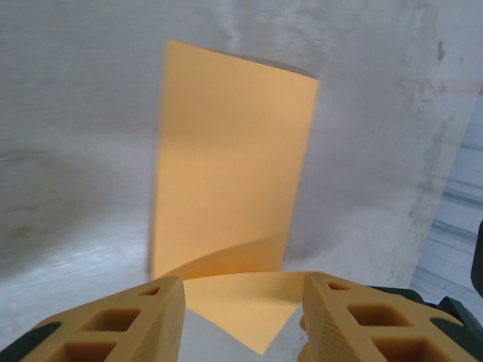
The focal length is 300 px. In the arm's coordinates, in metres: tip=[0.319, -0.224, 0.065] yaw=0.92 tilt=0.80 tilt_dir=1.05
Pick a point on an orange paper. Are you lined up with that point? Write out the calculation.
Orange paper: pixel (229, 165)
Going straight down, the gripper lands at: (159, 230)
Error right in the image ≈ 0.040 m
Error up in the image ≈ 0.020 m
Image right, in the arm's axes = (cos(yaw), sin(yaw)) = (cos(0.92), sin(0.92)) = (0.606, 0.796)
Image up, in the arm's axes = (-sin(yaw), cos(yaw)) = (-0.796, 0.606)
Move = error right × image right + error up × image up = 0.040 × (0.606, 0.796) + 0.020 × (-0.796, 0.606) = (0.008, 0.044) m
Goal = tip + move = (0.319, -0.224) + (0.008, 0.044) = (0.327, -0.180) m
Distance to move = √(0.008² + 0.044²) = 0.045 m
Lined up (within 0.02 m)? 0.045 ≥ 0.02, so no
